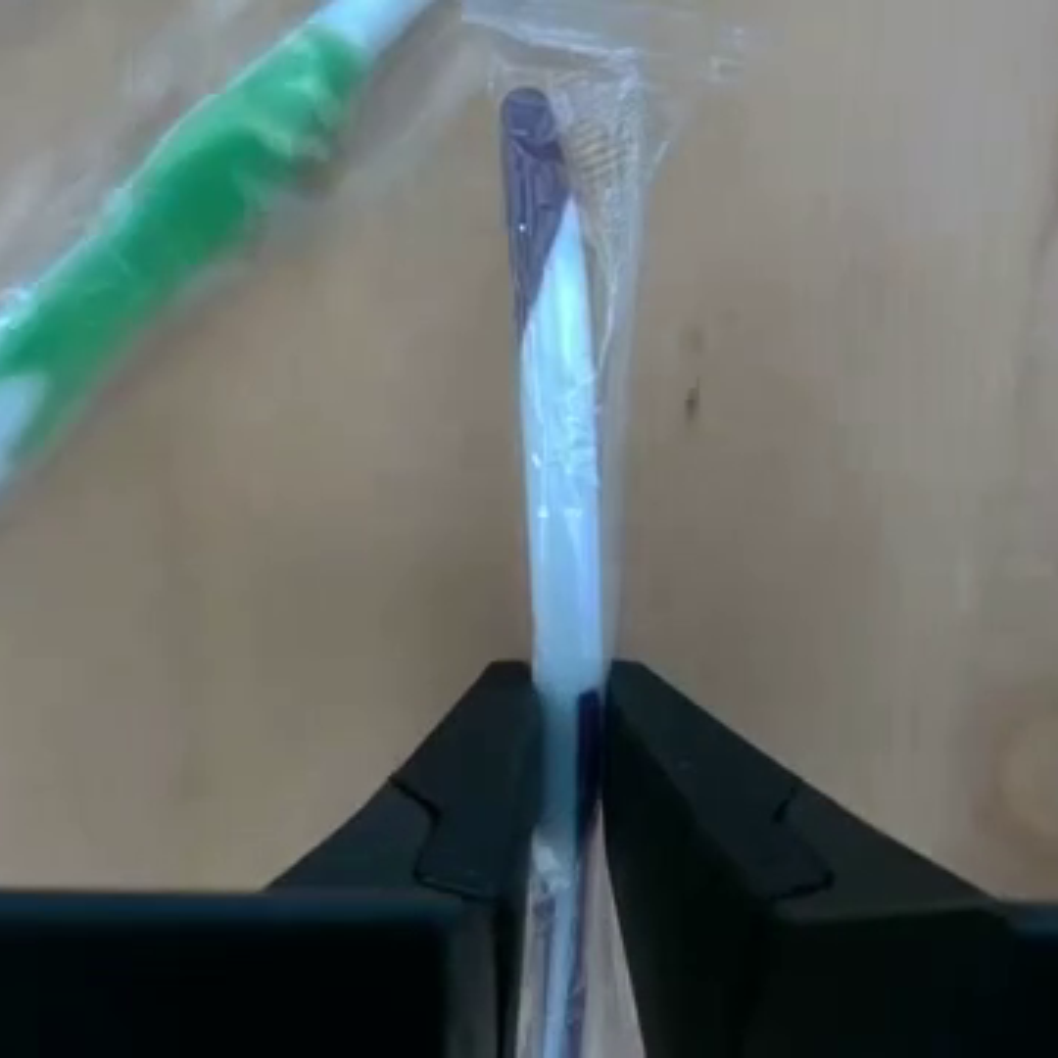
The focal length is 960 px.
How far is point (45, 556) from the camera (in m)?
0.118
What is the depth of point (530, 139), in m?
0.101
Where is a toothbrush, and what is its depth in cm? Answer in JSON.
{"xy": [1, 398], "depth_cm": 10.9}
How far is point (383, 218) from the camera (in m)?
0.107
